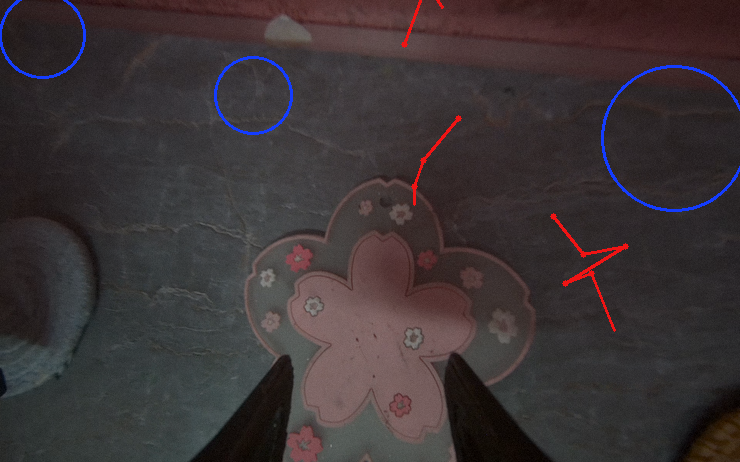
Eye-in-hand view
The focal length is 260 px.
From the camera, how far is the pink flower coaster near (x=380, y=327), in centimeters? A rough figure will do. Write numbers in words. fourteen centimetres
